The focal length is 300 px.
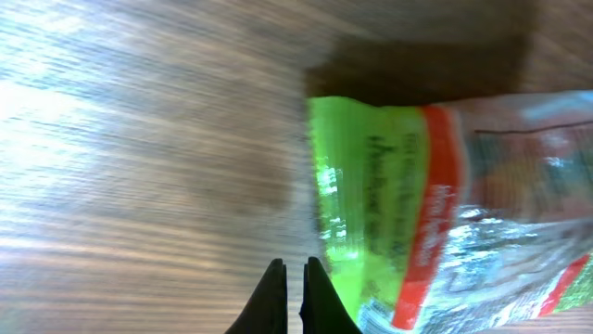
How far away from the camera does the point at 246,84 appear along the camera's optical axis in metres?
0.07

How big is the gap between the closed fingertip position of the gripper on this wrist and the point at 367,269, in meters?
0.02

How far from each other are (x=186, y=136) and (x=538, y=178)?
0.10 m

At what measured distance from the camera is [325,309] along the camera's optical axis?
2.48 inches

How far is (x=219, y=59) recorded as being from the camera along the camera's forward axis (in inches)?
2.61

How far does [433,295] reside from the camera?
9.9 centimetres

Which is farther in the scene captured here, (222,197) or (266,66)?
(222,197)

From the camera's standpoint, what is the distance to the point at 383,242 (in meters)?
0.09

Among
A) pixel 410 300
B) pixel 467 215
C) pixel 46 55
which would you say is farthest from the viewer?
pixel 410 300

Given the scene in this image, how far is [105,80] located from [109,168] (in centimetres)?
2.5

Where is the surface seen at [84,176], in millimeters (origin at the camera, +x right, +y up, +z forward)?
(-57, -2, 80)

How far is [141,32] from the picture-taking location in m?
0.06

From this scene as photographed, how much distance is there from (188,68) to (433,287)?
96 millimetres

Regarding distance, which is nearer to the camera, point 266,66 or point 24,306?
point 266,66

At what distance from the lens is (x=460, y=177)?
0.07m

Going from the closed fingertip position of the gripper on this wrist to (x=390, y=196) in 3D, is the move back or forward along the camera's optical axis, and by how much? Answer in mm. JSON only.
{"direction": "back", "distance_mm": 17}

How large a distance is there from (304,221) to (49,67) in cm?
8.1

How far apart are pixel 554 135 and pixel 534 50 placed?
25 millimetres

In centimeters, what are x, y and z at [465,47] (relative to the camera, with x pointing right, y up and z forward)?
(4.2, 3.0, 7.4)

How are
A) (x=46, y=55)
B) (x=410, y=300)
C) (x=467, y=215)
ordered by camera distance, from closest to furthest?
(x=46, y=55) < (x=467, y=215) < (x=410, y=300)

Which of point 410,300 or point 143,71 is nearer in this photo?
point 143,71

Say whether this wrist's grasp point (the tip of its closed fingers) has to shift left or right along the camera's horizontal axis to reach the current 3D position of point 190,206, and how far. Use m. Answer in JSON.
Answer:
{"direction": "left", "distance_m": 0.032}

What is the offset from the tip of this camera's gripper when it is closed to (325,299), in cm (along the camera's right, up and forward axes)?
(0.7, 0.4, -2.8)

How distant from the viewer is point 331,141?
0.07m

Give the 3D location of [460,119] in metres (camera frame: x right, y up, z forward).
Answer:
(0.042, 0.012, 0.076)

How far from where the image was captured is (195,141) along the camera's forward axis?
78 millimetres
